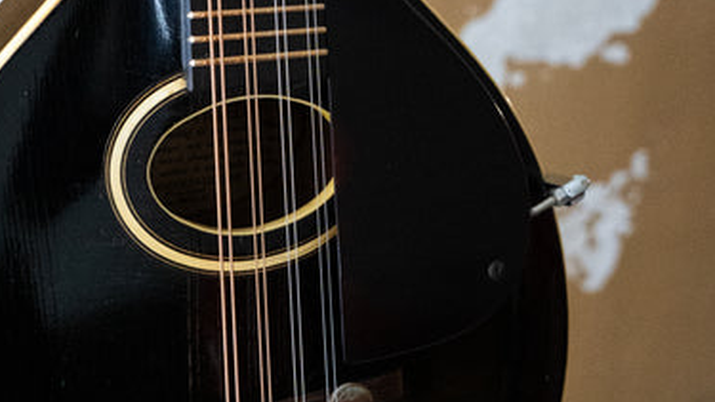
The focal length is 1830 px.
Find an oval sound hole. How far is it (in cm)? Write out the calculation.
Location: (241, 162)
Edge pixels: (151, 185), (325, 141)
Span in the image = sqrt((325 - 151)^2 + (185 - 141)^2) = 179 px
True span: about 5.5 cm
Distance from the camera = focal length * true span / span in the image = 1830 * 5.5 / 179 = 56.2 cm
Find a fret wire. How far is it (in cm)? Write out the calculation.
Location: (258, 58)
Edge pixels: (189, 63), (328, 52)
Span in the image = sqrt((328 - 189)^2 + (63 - 52)^2) = 139 px
True span: about 4.2 cm
Distance from the camera = focal length * true span / span in the image = 1830 * 4.2 / 139 = 55.3 cm
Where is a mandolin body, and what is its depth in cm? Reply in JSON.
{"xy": [128, 338], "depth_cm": 55.6}
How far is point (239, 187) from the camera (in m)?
0.56
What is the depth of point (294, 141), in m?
0.57
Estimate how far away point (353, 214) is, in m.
0.57
